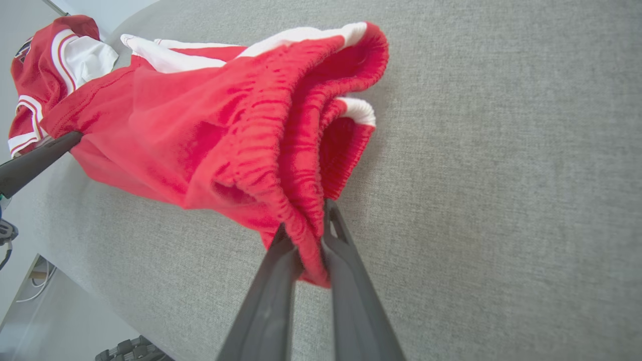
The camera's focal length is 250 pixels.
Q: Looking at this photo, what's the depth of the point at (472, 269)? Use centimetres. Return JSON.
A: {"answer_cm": 10.1}
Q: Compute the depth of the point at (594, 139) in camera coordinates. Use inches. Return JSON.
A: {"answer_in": 3.8}
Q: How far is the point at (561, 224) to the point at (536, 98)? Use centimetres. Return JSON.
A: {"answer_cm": 5.8}
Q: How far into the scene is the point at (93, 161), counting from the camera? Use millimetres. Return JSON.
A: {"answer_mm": 209}
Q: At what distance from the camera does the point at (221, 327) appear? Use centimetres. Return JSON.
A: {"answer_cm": 14.5}
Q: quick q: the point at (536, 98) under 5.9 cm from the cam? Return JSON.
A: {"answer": false}
